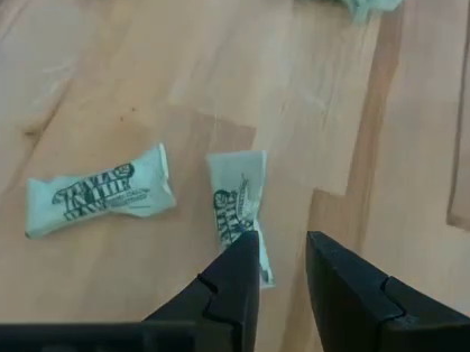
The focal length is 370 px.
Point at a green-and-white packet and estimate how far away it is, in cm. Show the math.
Position in the image: (127, 190)
Opposite edges: (26, 214), (168, 176)
Size in the image = sqrt((168 - 26)^2 + (214 - 176)^2) = 147 px
Real size: about 5.5 cm
Distance from the camera = focal length * real size / size in the image = 370 * 5.5 / 147 = 13.8 cm
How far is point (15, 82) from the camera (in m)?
0.163
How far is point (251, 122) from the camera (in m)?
0.161
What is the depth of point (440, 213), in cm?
15.1
